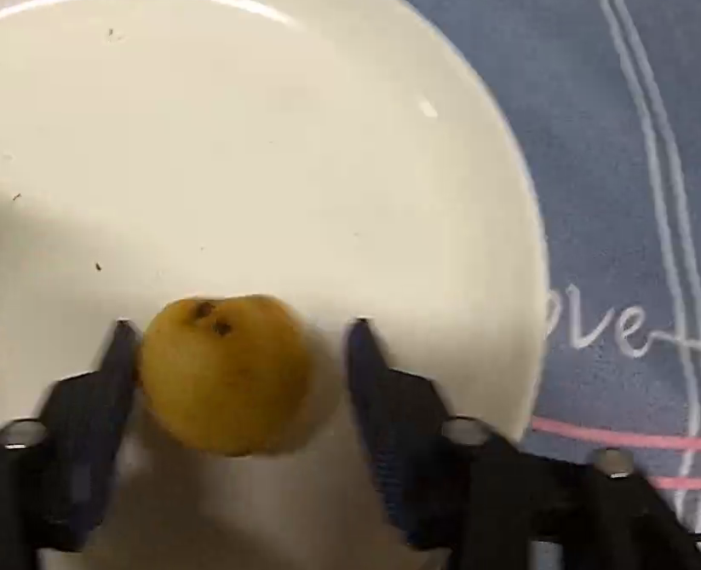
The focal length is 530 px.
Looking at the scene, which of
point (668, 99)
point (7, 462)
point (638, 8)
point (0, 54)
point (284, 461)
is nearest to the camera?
point (7, 462)

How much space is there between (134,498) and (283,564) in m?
0.040

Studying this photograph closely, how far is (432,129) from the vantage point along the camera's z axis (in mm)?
158

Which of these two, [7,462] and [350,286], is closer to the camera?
[7,462]

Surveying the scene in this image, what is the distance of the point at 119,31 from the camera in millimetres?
166

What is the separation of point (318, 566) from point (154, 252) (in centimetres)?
9.6

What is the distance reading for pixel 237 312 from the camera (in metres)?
0.113

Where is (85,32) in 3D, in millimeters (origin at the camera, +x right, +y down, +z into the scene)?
(-99, -95, 163)

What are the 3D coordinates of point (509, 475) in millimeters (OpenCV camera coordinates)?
(26, 31, 77)

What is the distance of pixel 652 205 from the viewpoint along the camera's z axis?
187 millimetres

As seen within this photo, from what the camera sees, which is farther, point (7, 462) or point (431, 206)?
point (431, 206)

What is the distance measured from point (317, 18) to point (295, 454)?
0.143 m

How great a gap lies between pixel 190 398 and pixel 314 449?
3.9 cm

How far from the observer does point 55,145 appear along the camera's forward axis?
5.75 inches

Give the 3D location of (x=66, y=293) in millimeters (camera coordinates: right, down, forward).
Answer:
(-78, 4, 131)

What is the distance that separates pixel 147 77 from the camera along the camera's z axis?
16.2 centimetres

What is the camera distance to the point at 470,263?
0.474 ft

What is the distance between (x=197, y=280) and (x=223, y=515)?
0.065 meters

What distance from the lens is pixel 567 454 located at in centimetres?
14.5

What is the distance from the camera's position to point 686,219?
0.188 m

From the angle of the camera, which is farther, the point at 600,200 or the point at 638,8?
the point at 638,8

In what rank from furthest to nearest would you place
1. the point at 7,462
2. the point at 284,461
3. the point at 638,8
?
the point at 638,8, the point at 284,461, the point at 7,462

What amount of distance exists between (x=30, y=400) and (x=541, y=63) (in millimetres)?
229
